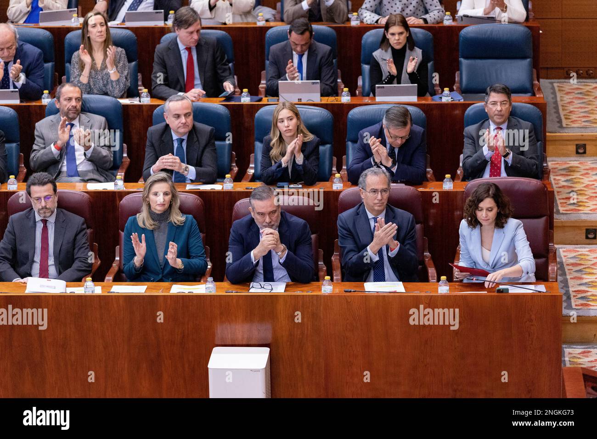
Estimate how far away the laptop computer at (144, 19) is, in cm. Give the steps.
Edges: (124, 18), (164, 17)
Actual span ≈ 24.8 cm
Span in the image = √((164 − 124)² + (18 − 17)²) = 40 px
Focal length ≈ 1790 px
Distance = focal length × actual span ÷ span in the image = 1790 × 24.8 ÷ 40 = 1109.8 cm
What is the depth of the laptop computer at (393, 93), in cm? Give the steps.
Edges: (375, 94), (417, 93)
Actual span ≈ 22.2 cm
Span in the image = √((417 − 375)² + (94 − 93)²) = 42 px
Distance = focal length × actual span ÷ span in the image = 1790 × 22.2 ÷ 42 = 946.1 cm
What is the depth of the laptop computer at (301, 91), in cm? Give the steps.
Edges: (278, 92), (320, 91)
Actual span ≈ 22.4 cm
Span in the image = √((320 − 278)² + (92 − 91)²) = 42 px
Distance = focal length × actual span ÷ span in the image = 1790 × 22.4 ÷ 42 = 954.7 cm
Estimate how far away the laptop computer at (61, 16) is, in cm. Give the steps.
Edges: (39, 19), (78, 18)
Actual span ≈ 24.6 cm
Span in the image = √((78 − 39)² + (19 − 18)²) = 39 px
Distance = focal length × actual span ÷ span in the image = 1790 × 24.6 ÷ 39 = 1129.1 cm
